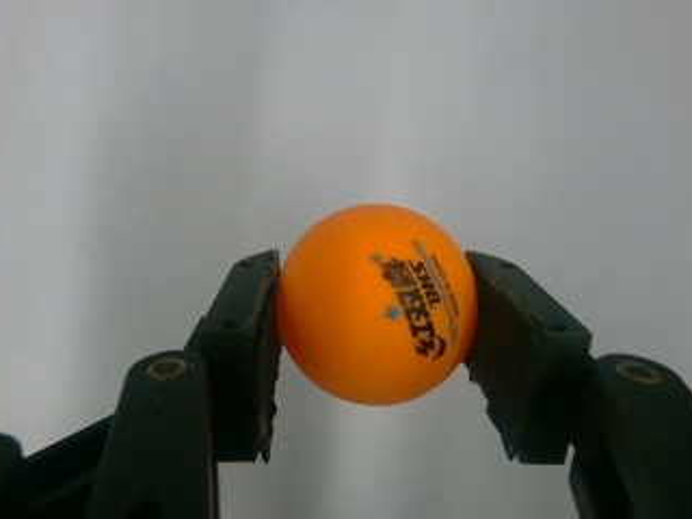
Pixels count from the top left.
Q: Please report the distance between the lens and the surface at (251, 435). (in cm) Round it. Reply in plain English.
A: The surface at (251, 435) is at a depth of 7 cm.
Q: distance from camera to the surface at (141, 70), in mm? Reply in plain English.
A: The surface at (141, 70) is at a depth of 206 mm.
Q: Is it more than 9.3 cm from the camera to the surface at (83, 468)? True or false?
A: false
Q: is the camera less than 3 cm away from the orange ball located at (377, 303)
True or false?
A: false
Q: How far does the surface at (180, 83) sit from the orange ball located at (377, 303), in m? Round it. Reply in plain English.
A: Measured in 3D, the distance from the orange ball located at (377, 303) to the surface at (180, 83) is 0.18 m.
